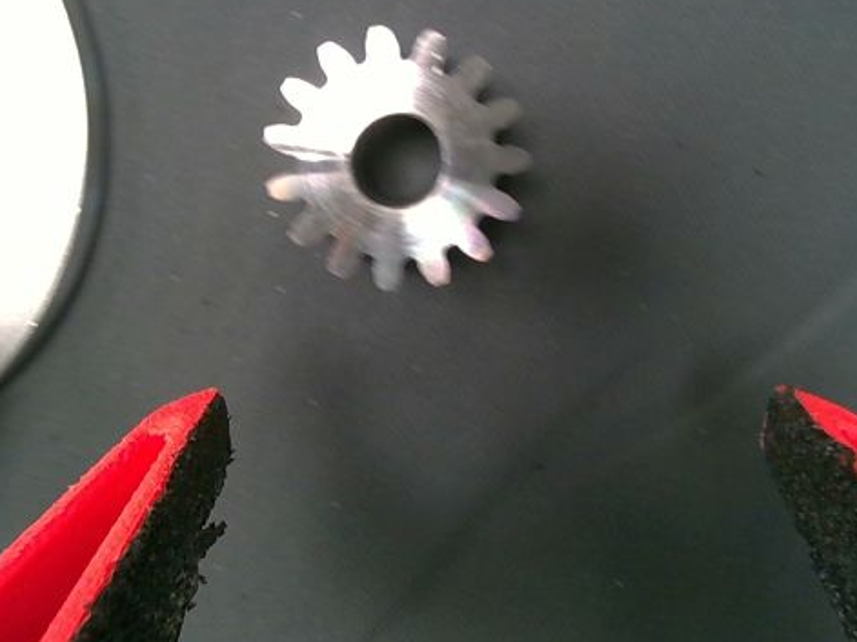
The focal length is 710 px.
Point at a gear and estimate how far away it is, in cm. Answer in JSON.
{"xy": [372, 91], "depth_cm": 10.9}
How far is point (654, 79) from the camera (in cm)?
13.3
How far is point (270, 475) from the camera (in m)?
0.142
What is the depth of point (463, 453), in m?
0.143
